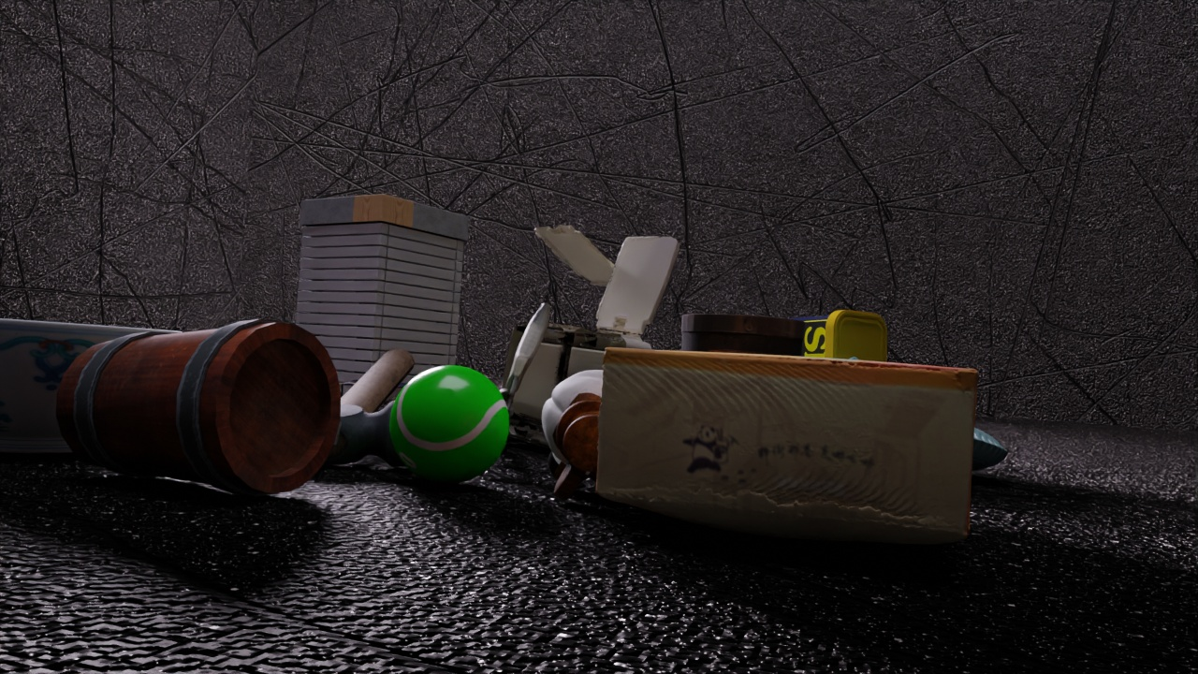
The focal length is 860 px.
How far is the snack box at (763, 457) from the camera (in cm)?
41.9
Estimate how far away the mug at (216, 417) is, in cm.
43.4
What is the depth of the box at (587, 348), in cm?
68.5
